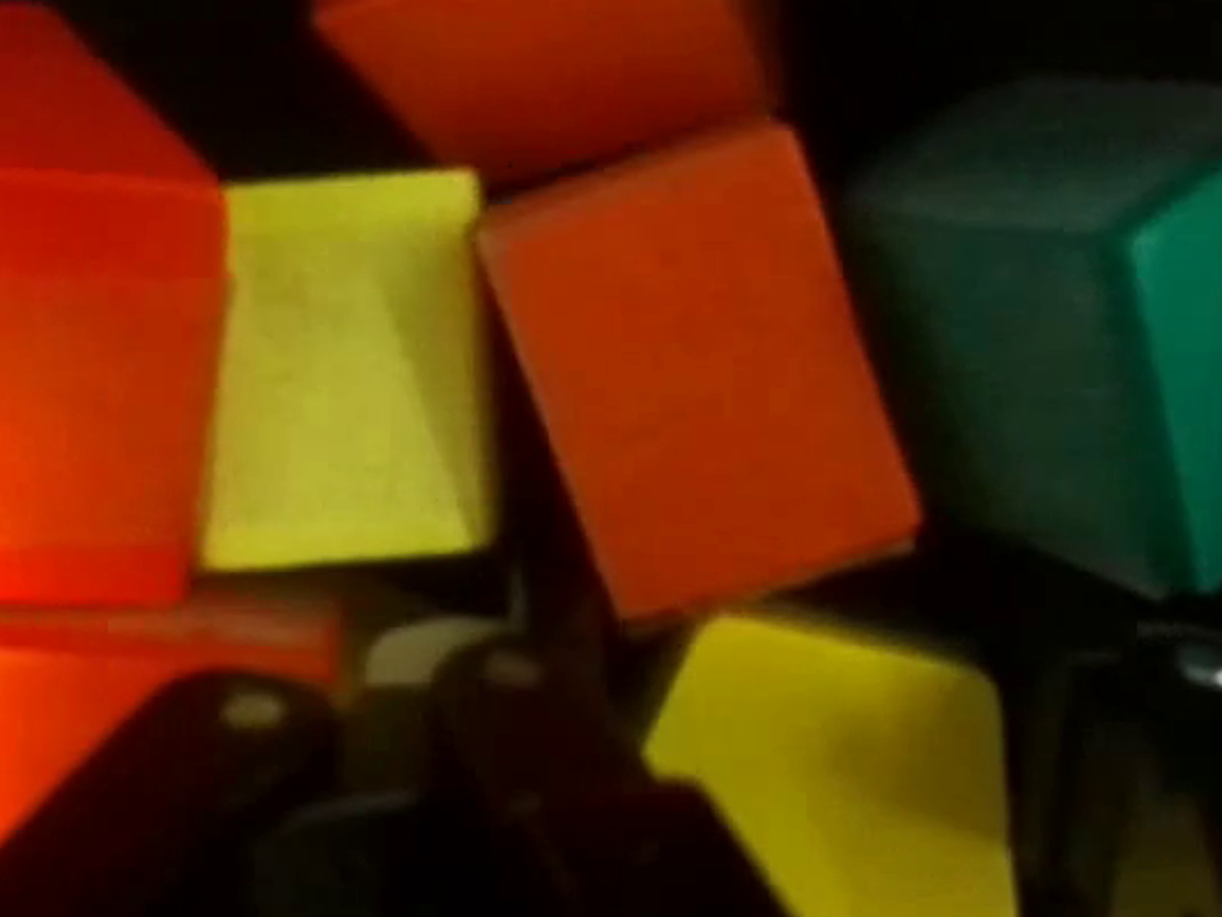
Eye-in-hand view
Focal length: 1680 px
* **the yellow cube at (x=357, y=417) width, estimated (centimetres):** 2.3
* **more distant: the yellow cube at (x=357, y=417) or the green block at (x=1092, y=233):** yellow cube
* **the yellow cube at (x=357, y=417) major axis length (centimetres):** 3.3
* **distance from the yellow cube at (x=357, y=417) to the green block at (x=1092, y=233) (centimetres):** 6.1
